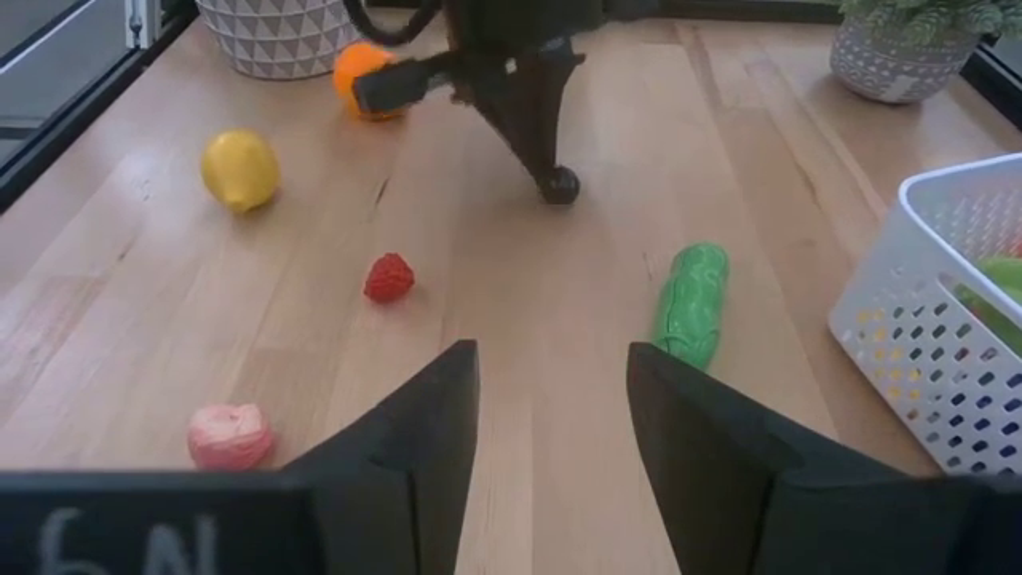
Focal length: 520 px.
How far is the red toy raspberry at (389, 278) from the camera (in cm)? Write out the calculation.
Real size ≈ 2.6 cm
Edge pixels: (370, 298), (405, 263)
Size in the image = √((405 − 370)² + (298 − 263)²) = 49 px
Depth = focal length × real size ÷ size in the image = 520 × 2.6 ÷ 49 = 27.6 cm
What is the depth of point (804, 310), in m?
0.287
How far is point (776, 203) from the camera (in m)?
0.344
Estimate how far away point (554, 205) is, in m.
0.336
